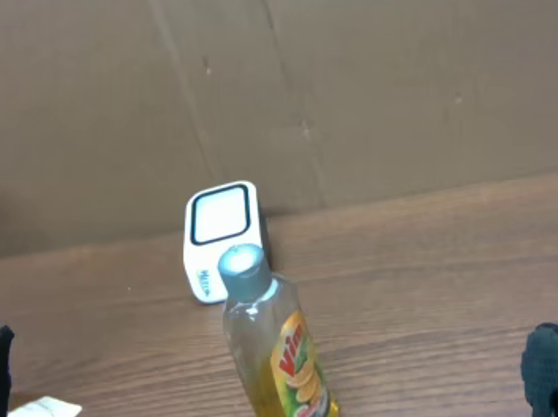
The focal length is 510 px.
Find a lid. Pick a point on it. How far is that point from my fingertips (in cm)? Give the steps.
Where the fingertips would meet: pixel (279, 346), depth ≈ 9.5 cm
Lid: pixel (244, 269), depth ≈ 31.5 cm
Forward = object depth − fingertip depth = 31.5 − 9.5 = 22.0 cm
Right of the fingertips ≈ -2.2 cm
Down from the fingertips ≈ 3.3 cm
Distance = √(forward² + right² + down²) = √(22.0² + (-2.2)² + 3.3²) = 22.4 cm
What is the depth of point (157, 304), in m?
0.607
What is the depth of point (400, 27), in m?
0.587
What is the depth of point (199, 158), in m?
0.725
